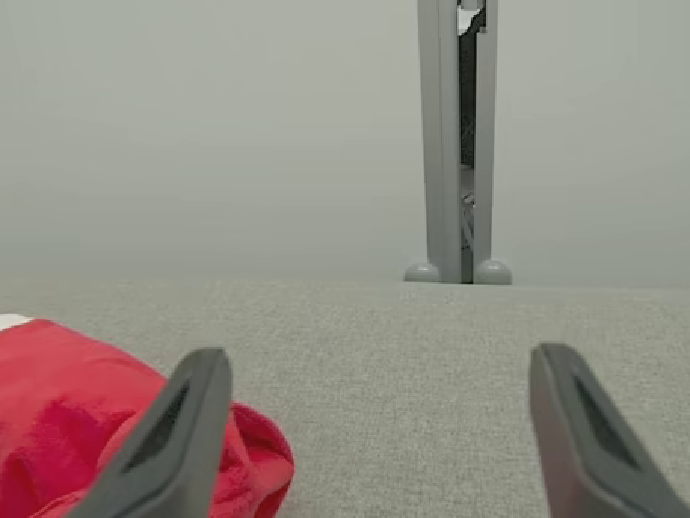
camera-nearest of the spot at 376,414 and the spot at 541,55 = the spot at 376,414
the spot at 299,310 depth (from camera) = 18 inches
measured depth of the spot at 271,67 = 29 inches
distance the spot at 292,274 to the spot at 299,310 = 14 inches
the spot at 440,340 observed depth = 16 inches
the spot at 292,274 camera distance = 32 inches
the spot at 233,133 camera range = 30 inches
